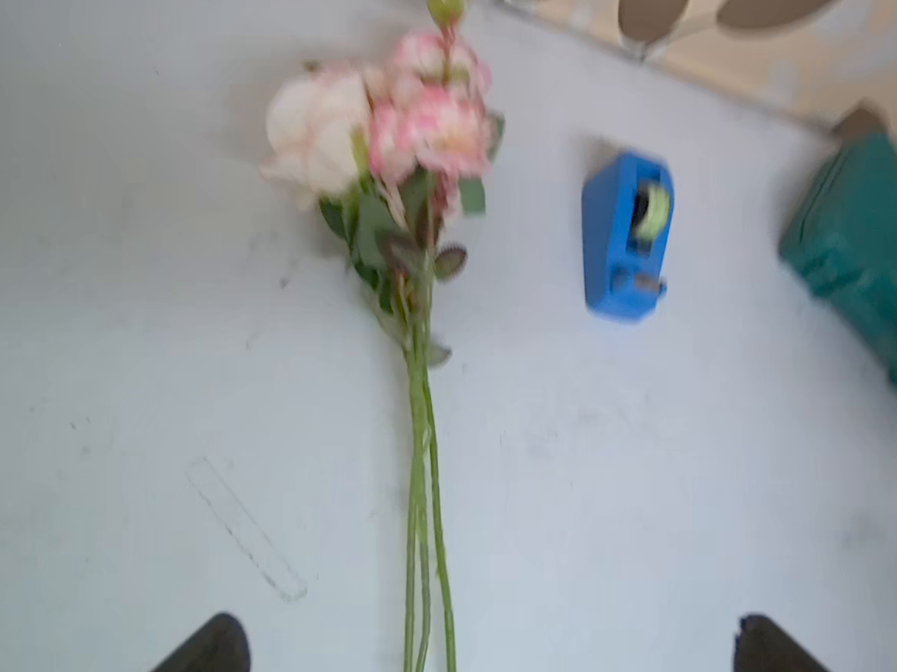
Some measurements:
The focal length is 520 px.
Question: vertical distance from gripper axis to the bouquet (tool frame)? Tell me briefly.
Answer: About 0.055 meters up.

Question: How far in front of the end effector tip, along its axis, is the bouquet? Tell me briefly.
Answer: 0.250 meters along the approach axis.

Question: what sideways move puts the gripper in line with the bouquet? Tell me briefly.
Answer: My estimate is 0.061 meters left.

